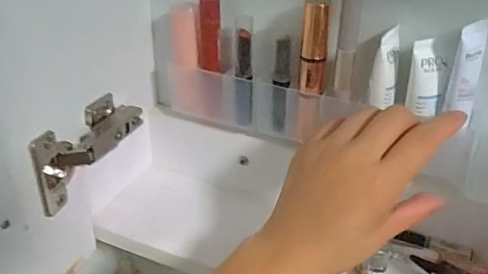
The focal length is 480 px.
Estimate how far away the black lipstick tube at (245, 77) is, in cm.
37.1
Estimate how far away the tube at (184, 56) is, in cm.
38.5
